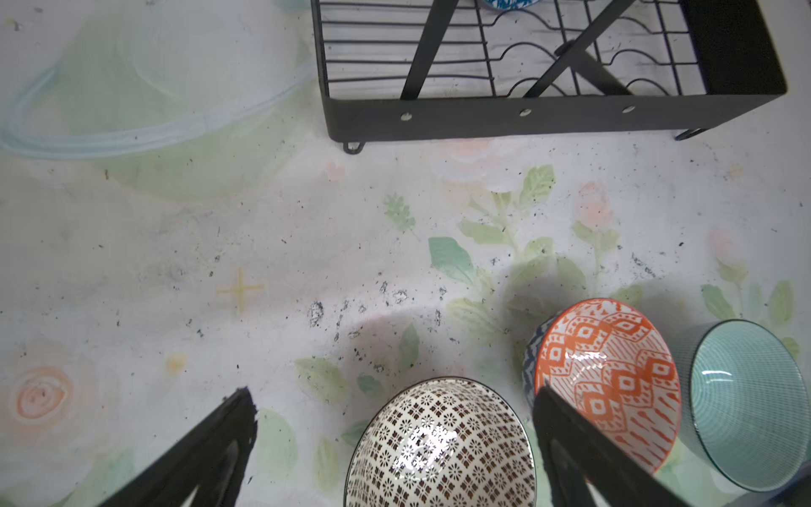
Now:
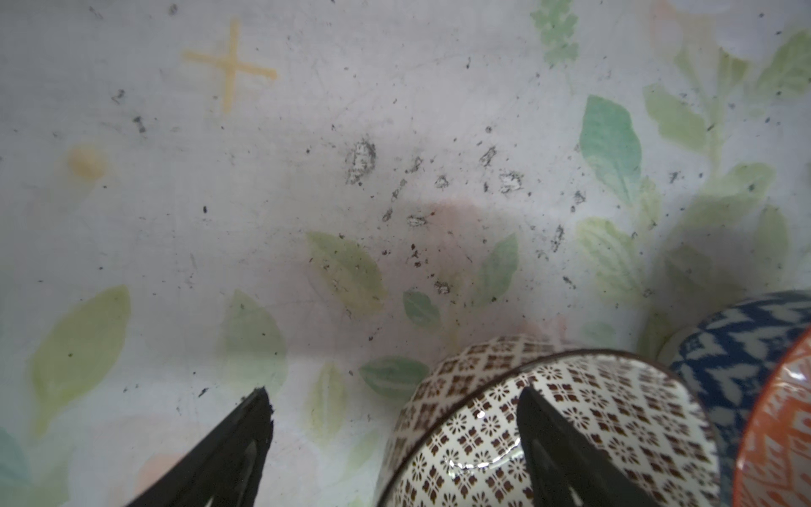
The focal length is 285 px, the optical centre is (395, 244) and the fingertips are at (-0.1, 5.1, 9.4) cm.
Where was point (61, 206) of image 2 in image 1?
[163, 389]
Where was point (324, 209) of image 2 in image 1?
[301, 345]
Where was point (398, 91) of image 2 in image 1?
[327, 272]
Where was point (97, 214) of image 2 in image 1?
[182, 387]
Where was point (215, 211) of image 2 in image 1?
[243, 365]
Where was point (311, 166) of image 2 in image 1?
[290, 324]
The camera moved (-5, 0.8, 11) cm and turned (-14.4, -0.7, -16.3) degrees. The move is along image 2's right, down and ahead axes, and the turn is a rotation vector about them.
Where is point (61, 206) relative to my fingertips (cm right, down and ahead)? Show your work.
In image 1: (163, 389)
Lens distortion: small
With the camera's turn undone = (163, 389) rotated by (14.4, 0.7, 16.3) degrees = (163, 244)
Parallax in x = 163 - 61 = 102 px
Pixels from centre = 163 - 395 = -232 px
Depth = (focal length * move right - pixels from centre * move ahead) / parallax = (285 * (-5) - (-232) * 11) / 102 = (-1425 - (-2552)) / 102 = 1127 / 102 = 11.0 cm
Right of the camera = (x - centre x) * depth / focal length = (61 - 395) * 11.0 / 285 = -12.9 cm
Down from the camera = (y - centre y) * depth / focal length = (206 - 244) * 11.0 / 285 = -1.5 cm
From the fingertips = (right, down, depth) - fingertips = (-12.9, -1.5, 11.0) - (-0.1, 5.1, 9.4) = (-12.8, -6.6, 1.6) cm
If I closed now, would that point be between the fingertips? no
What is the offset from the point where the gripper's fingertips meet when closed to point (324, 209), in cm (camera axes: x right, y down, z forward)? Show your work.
In image 1: (301, 345)
Lens distortion: small, but non-square pixels can throw off triangulation
Estimated depth ~ 12.2 cm
Right of the camera = (x - centre x) * depth / focal length = (324 - 395) * 12.2 / 285 = -3.0 cm
Down from the camera = (y - centre y) * depth / focal length = (209 - 244) * 12.2 / 285 = -1.5 cm
From the fingertips = (right, down, depth) - fingertips = (-3.0, -1.5, 12.2) - (-0.1, 5.1, 9.4) = (-2.9, -6.6, 2.8) cm
If I closed now, would that point be between the fingertips? no
